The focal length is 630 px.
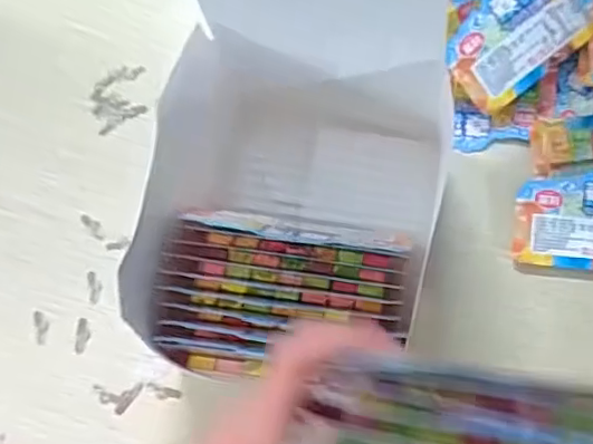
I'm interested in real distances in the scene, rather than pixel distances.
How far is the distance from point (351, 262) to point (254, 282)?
63 mm

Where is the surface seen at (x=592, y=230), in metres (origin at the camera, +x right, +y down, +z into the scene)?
(0.218, 0.004, 0.430)

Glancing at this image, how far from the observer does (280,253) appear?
427mm

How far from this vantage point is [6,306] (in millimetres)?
487

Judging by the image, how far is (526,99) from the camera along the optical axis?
48.3cm

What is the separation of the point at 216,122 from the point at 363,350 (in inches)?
9.59

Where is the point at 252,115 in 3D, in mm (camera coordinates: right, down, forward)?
(-26, -77, 490)

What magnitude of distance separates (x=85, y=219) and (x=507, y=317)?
0.312 m

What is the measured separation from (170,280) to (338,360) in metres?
0.176

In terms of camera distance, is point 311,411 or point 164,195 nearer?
point 311,411

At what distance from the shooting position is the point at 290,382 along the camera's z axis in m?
0.257

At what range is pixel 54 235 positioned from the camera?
0.500 metres

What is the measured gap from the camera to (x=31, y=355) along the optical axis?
47.0 cm

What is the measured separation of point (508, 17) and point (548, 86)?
6.2 centimetres

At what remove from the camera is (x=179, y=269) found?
417 mm

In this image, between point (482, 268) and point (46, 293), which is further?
point (46, 293)

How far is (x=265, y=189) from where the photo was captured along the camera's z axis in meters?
0.499

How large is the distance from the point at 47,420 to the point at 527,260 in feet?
1.115

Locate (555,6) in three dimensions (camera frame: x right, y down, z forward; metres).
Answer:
(0.197, -0.166, 0.460)

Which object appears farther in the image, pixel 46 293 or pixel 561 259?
pixel 46 293

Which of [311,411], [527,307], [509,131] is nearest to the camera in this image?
[311,411]

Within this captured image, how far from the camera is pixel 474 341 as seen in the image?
41.3 cm

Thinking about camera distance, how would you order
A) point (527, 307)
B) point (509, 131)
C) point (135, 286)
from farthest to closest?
point (509, 131) > point (527, 307) > point (135, 286)
